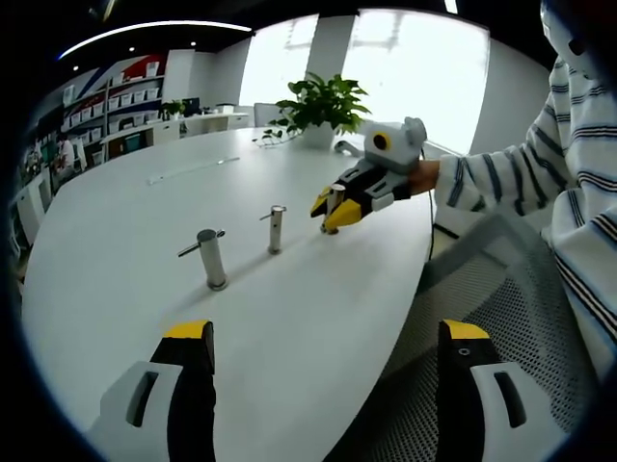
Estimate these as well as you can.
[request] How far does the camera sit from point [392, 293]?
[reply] 23.6 centimeters
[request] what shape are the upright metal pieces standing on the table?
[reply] they're cylinders, each with a thin rod sticking out sideways near the top.
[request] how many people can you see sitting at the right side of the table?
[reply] there's just one.
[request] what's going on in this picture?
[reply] a person in a striped top is using a hand-held gripper with yellow tips at a white table in an office-like room.
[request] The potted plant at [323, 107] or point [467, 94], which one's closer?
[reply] the potted plant at [323, 107]
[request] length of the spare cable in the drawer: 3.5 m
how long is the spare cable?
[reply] the spare cable is 3.5 m long.
